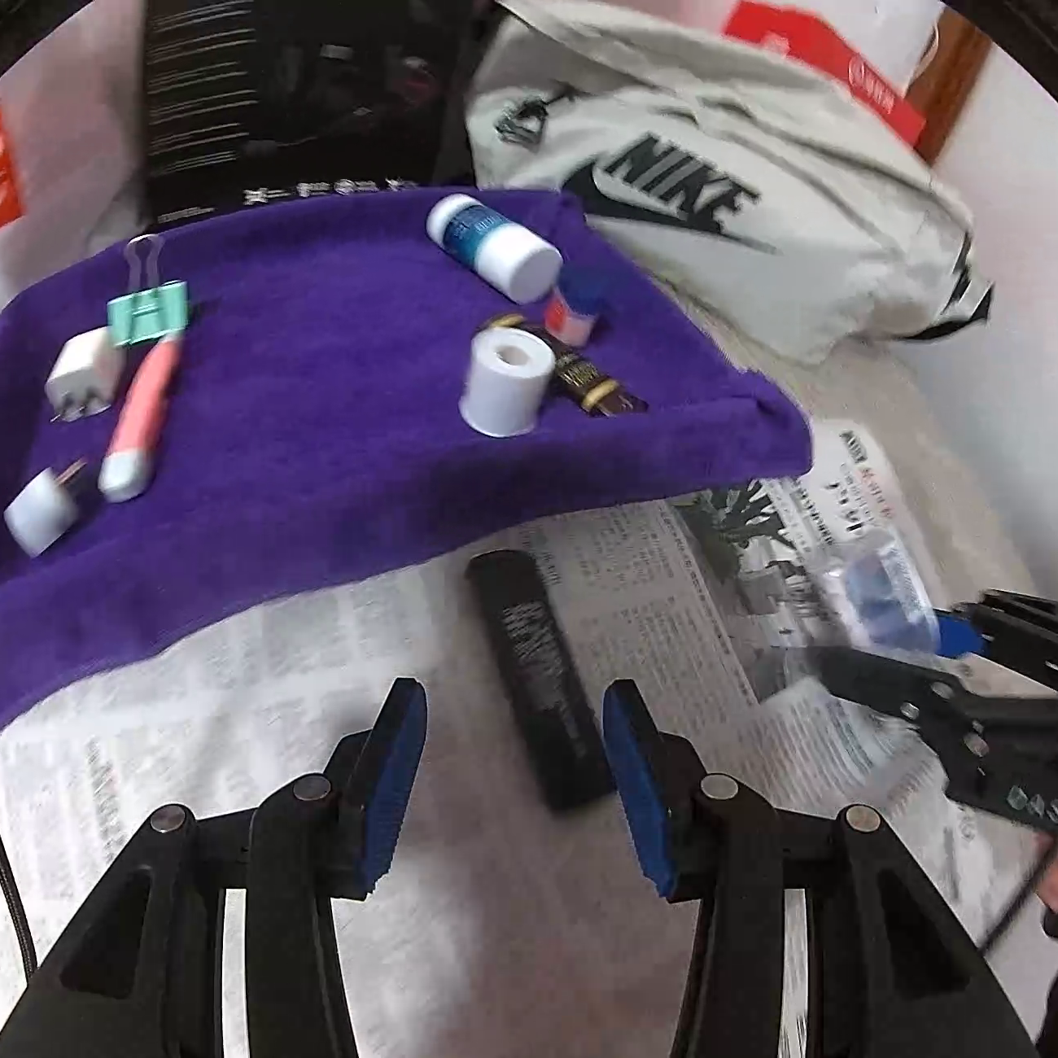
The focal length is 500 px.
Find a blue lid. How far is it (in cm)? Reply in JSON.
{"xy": [583, 288], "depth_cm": 19.2}
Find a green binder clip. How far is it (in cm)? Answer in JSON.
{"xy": [154, 310], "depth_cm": 16.3}
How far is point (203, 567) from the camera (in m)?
0.111
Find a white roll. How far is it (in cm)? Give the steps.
Position in the image: (511, 365)
Opposite edges: (467, 375), (545, 391)
Size in the image = sqrt((545 - 467)^2 + (391 - 375)^2) = 80 px
Physical size: about 2.8 cm
Depth = focal length * physical size / size in the image = 500 * 2.8 / 80 = 17.5 cm
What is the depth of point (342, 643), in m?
0.138
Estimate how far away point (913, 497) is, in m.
0.252
